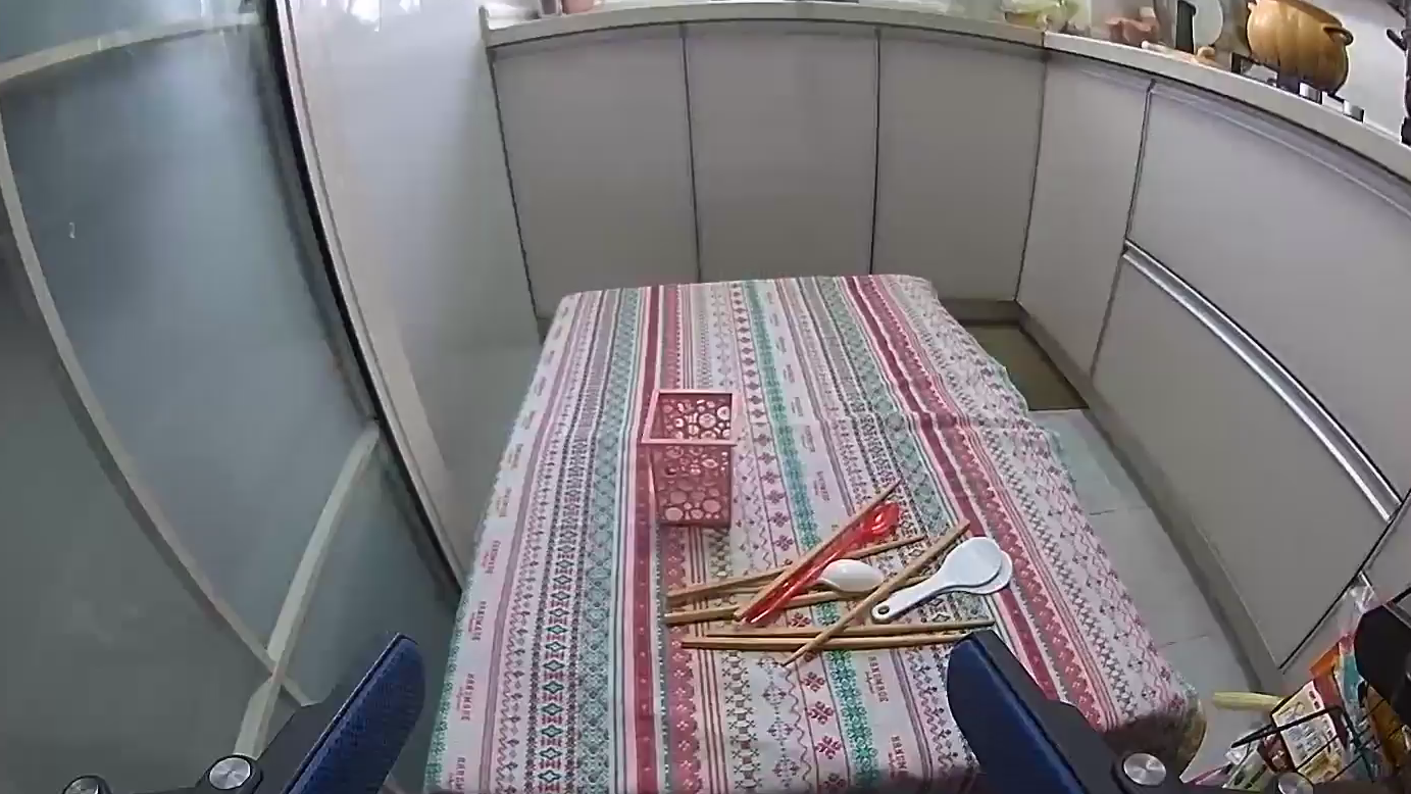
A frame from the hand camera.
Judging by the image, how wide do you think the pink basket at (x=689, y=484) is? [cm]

about 7.0 centimeters

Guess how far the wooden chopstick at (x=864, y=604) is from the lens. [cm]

about 48.3 centimeters

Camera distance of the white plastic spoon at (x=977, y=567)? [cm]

about 50.6 centimeters

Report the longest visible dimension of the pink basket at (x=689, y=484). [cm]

about 12.1 centimeters

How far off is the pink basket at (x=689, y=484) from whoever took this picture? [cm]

about 54.3 centimeters

